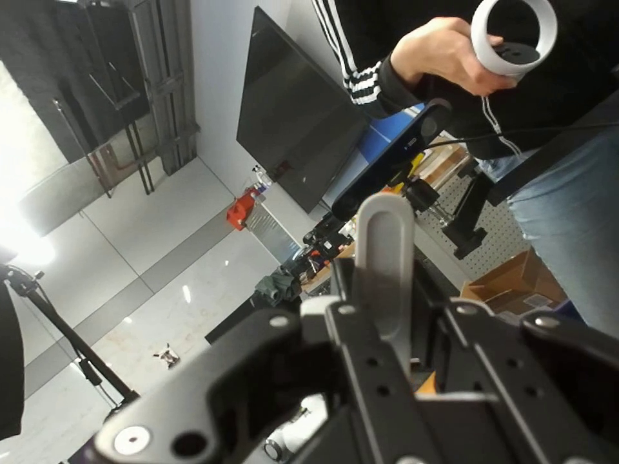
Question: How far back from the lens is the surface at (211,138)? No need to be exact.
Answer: 5.3 metres

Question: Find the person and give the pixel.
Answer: (579,77)

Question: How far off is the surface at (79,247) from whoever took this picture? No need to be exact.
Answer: 5.3 metres

